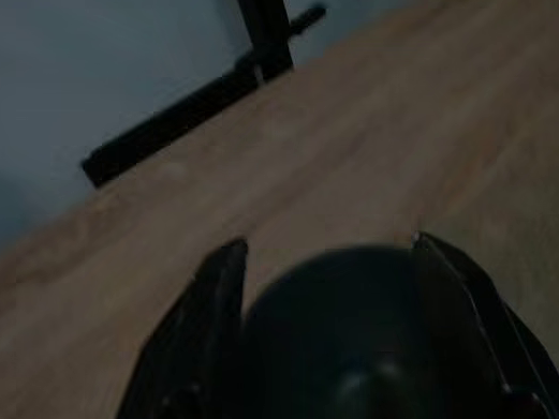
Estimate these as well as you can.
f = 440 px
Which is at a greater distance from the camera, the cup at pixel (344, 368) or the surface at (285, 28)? surface at (285, 28)
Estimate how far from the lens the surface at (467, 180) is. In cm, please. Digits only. 27.9
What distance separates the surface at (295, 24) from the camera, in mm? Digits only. 838
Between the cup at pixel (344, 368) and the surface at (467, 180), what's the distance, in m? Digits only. 0.165
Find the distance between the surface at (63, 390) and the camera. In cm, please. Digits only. 24.4
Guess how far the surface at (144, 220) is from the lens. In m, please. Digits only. 0.336
